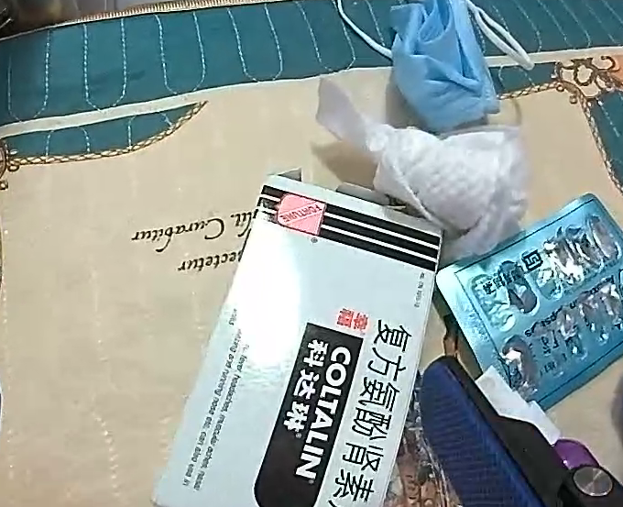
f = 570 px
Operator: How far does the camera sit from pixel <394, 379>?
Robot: The depth is 185 mm.
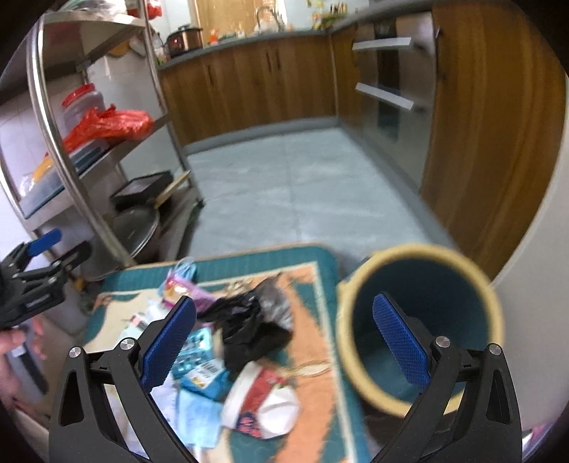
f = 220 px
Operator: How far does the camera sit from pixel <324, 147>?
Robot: The depth is 1243 mm.
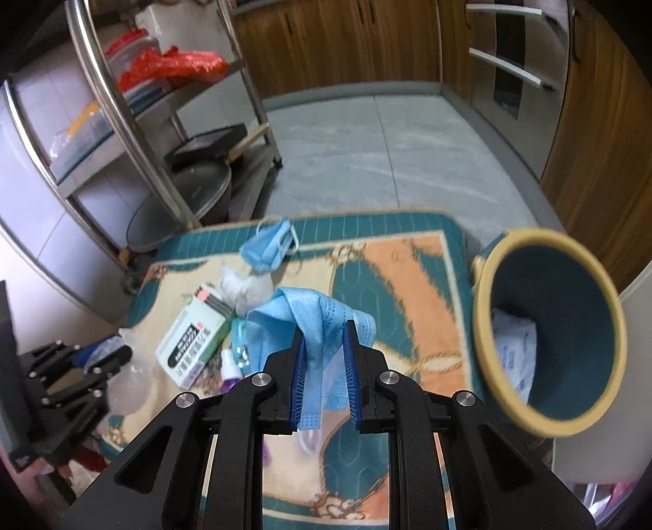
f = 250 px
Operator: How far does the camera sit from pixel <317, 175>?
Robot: The depth is 831 mm.
